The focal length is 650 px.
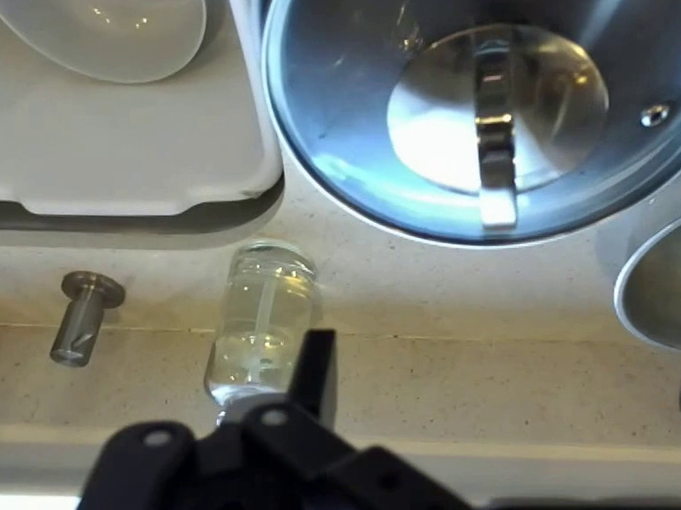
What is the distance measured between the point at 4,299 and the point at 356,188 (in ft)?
1.473

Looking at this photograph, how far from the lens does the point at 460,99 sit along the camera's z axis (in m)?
0.238

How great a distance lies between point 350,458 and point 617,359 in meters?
0.536

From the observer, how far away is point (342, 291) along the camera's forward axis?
551mm

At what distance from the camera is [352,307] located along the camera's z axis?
0.568 m

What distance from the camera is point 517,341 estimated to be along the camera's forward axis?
1.926 feet

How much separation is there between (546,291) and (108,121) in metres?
0.388

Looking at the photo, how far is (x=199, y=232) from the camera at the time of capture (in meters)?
0.520

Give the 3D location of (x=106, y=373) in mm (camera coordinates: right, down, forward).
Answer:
(-210, 108, 597)

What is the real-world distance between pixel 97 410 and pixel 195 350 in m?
0.096

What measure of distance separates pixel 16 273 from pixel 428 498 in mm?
556

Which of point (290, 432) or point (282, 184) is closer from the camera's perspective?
point (290, 432)

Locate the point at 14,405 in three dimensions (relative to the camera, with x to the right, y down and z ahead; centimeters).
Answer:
(-28.6, 13.4, 58.8)

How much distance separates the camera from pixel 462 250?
1.634 ft

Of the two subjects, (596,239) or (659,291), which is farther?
(596,239)

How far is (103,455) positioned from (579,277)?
1.529 feet

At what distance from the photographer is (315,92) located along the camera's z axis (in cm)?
25.0

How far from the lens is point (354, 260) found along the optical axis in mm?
518

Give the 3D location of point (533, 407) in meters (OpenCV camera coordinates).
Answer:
(0.167, 0.133, 0.547)

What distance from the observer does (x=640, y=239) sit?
35.3 cm

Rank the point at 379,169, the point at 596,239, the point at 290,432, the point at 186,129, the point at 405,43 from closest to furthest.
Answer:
the point at 290,432 → the point at 405,43 → the point at 379,169 → the point at 596,239 → the point at 186,129

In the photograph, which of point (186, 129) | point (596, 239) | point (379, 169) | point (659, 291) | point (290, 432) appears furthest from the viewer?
point (186, 129)

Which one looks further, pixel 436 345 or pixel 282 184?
pixel 436 345
